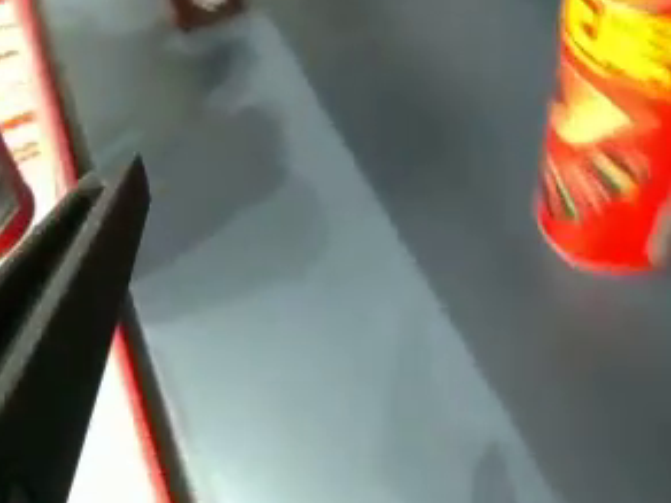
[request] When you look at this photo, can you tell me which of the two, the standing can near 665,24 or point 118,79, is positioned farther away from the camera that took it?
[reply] Point 118,79
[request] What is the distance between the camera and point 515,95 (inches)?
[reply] 16.0 in
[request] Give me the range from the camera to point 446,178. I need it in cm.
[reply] 37.8 cm
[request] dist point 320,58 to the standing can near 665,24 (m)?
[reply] 0.247 m
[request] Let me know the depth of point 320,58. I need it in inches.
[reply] 17.2 in
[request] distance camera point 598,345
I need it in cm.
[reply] 31.7 cm
